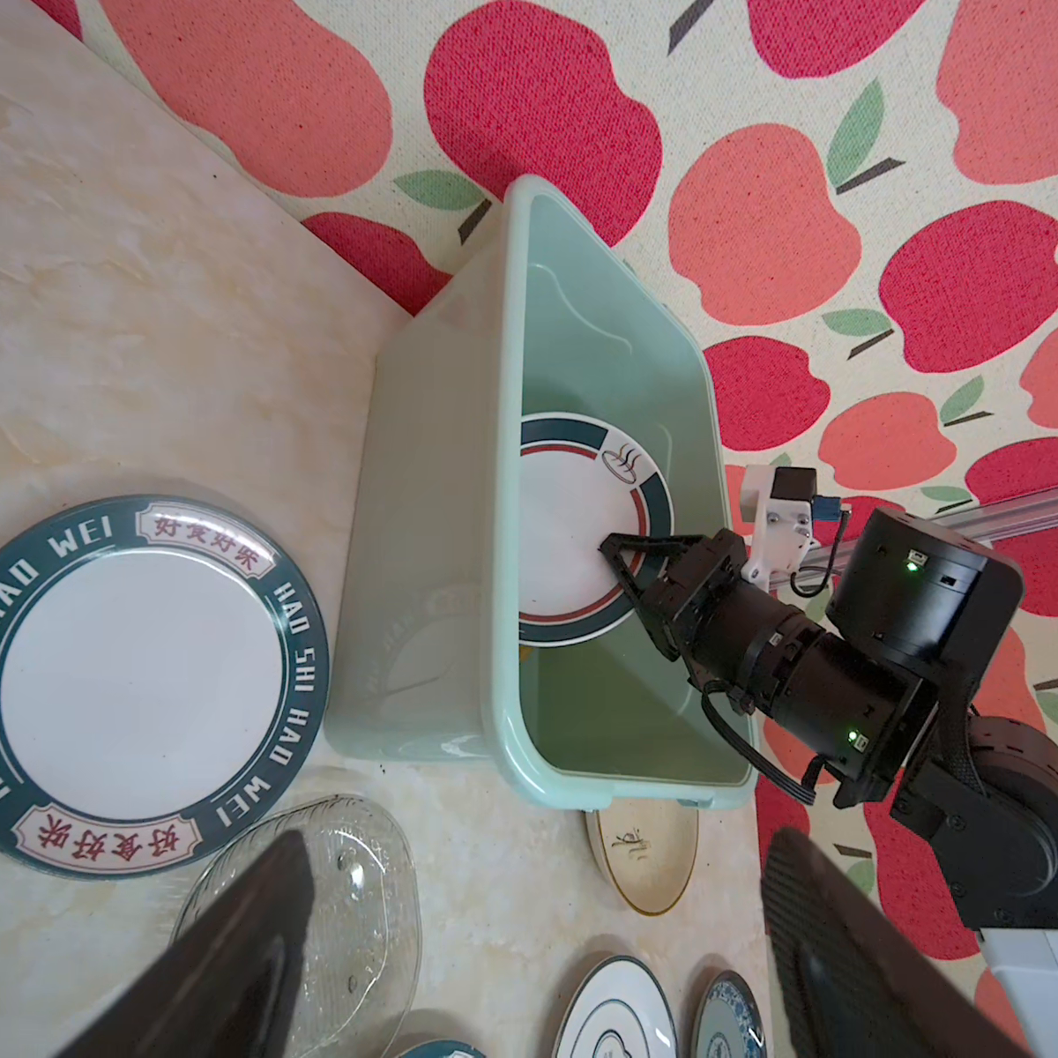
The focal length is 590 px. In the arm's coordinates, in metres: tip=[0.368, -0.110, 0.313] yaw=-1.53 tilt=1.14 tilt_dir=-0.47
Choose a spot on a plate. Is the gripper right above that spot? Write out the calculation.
Plate: pixel (128, 677)
Where the gripper would land: (74, 843)
Offset right in the picture: about 0.005 m
Offset up in the picture: about 0.073 m
Picture right, in the arm's axes = (cos(yaw), sin(yaw)) = (cos(-1.53), sin(-1.53)) = (0.041, -0.999)
Picture up, in the arm's axes = (-sin(yaw), cos(yaw)) = (0.999, 0.041)
Move = offset right * picture right + offset up * picture up = 0.005 * (0.041, -0.999) + 0.073 * (0.999, 0.041) = (0.073, -0.002) m
Target = tip + move = (0.368, -0.110) + (0.073, -0.002) = (0.441, -0.112) m
Length of the move = sqrt(0.073^2 + (-0.002)^2) = 0.073 m
Lined up (within 0.02 m)? 0.073 >= 0.02, so no
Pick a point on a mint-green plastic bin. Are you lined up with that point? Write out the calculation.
Mint-green plastic bin: pixel (546, 332)
Where the gripper would land: (74, 843)
Offset right in the picture: about 0.207 m
Offset up in the picture: about 0.353 m
Picture right, in the arm's axes = (cos(yaw), sin(yaw)) = (cos(-1.53), sin(-1.53)) = (0.041, -0.999)
Picture up, in the arm's axes = (-sin(yaw), cos(yaw)) = (0.999, 0.041)
Move = offset right * picture right + offset up * picture up = 0.207 * (0.041, -0.999) + 0.353 * (0.999, 0.041) = (0.361, -0.192) m
Target = tip + move = (0.368, -0.110) + (0.361, -0.192) = (0.729, -0.302) m
Length of the move = sqrt(0.361^2 + (-0.192)^2) = 0.409 m
Lined up (within 0.02 m)? 0.409 >= 0.02, so no
